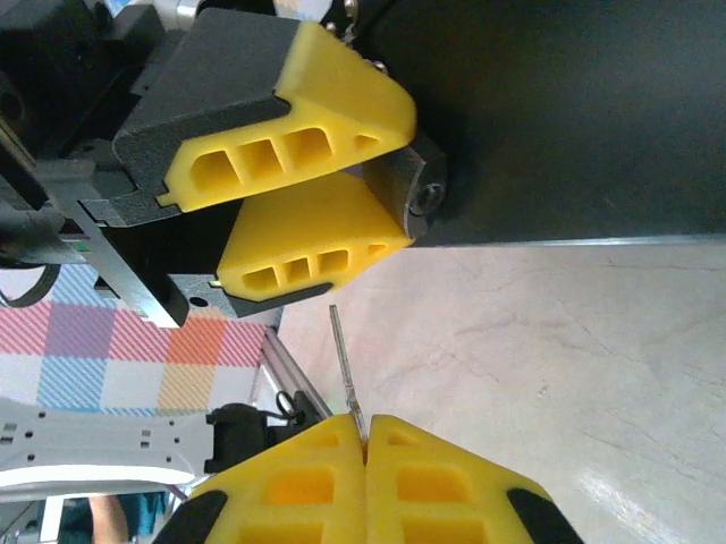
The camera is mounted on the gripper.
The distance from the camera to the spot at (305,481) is 7.1cm.
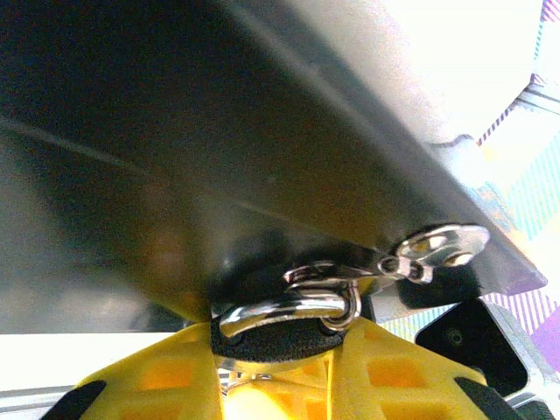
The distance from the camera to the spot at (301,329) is 7.6cm.
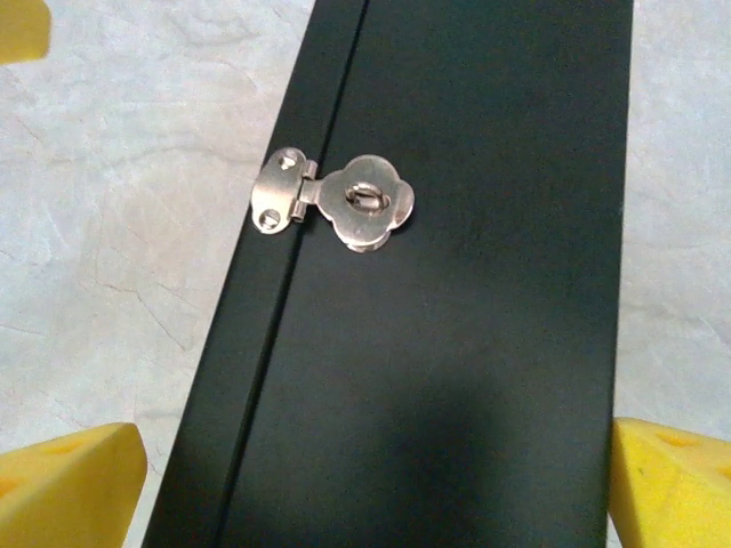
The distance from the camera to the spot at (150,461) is 27.4cm.
